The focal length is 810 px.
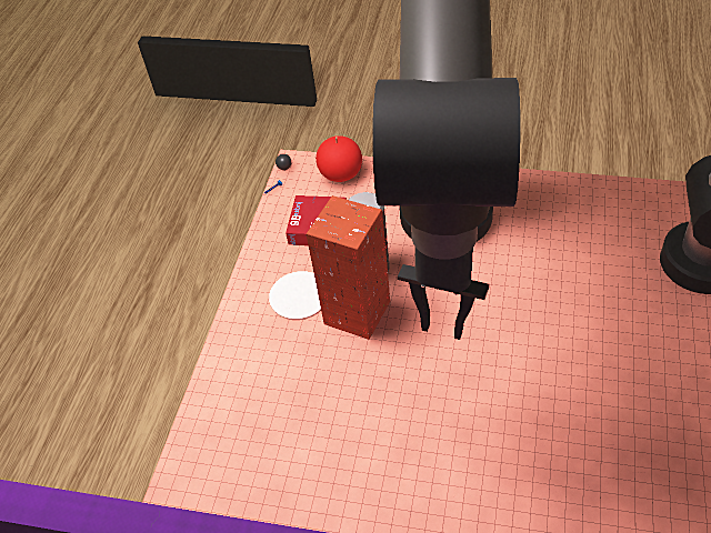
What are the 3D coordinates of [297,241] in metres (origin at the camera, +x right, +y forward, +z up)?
(-0.087, 1.213, 0.037)

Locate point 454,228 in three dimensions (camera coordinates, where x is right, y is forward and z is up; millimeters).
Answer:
(86, 704, 33)

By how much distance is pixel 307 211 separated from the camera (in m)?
1.226

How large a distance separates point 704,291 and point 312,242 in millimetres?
539

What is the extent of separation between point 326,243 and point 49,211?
5.233 ft

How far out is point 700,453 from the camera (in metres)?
0.949

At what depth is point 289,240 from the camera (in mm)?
1213

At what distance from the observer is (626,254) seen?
1.153 meters

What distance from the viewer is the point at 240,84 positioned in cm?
252.3

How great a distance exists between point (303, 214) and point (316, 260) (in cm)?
22.3

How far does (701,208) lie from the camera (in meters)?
1.002

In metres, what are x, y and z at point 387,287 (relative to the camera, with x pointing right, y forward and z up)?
(0.043, 1.103, -0.028)

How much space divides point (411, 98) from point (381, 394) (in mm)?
494

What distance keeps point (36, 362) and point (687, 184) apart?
1564 mm

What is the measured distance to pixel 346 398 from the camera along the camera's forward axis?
41.02 inches

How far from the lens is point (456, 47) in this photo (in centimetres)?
68.0

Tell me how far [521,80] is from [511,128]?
6.568ft

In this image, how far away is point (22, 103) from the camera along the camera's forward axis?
267.0cm

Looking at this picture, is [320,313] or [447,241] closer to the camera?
[447,241]
